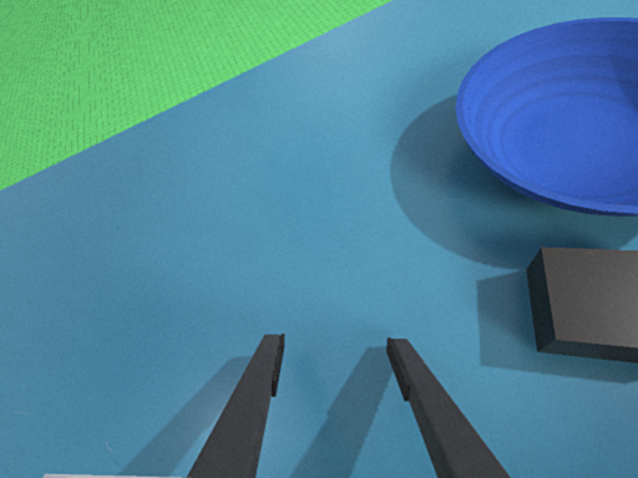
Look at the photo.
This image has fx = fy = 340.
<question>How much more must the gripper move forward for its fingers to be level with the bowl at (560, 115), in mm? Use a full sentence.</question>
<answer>Ignoring sideways offset, the bowl at (560, 115) is ahead of the fingertips along the gripper's axis by 58 millimeters.</answer>
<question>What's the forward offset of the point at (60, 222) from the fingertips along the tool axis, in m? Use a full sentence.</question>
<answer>Counting only the direction the gripper points, the point at (60, 222) is ahead of the jaw tips by 0.103 meters.</answer>
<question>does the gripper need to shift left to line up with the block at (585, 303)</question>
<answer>No</answer>
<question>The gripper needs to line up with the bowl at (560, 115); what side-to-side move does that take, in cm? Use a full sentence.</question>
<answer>Seen from the wrist camera, the bowl at (560, 115) is offset from the fingertips by 11.5 centimeters right.</answer>
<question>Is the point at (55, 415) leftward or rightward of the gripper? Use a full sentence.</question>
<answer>Relative to the gripper, the point at (55, 415) is on the left.</answer>
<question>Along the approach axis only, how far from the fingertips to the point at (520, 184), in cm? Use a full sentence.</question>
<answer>Along where the gripper points, the separation between its tips and the point at (520, 184) is 0.8 centimeters.</answer>
